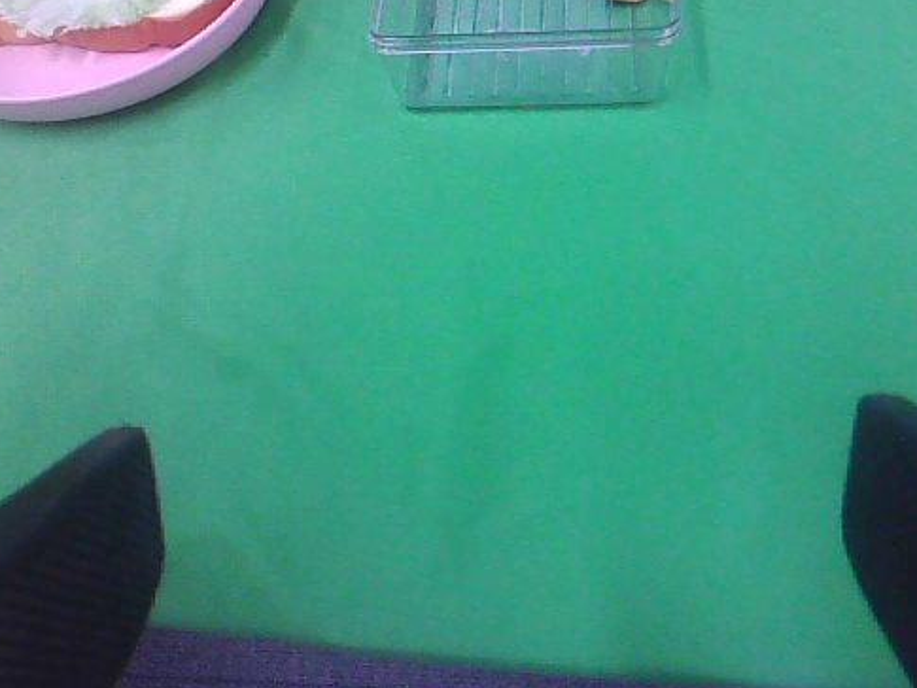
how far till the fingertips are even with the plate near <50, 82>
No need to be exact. approx. 36 cm
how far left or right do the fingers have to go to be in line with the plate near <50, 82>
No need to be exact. 20 cm left
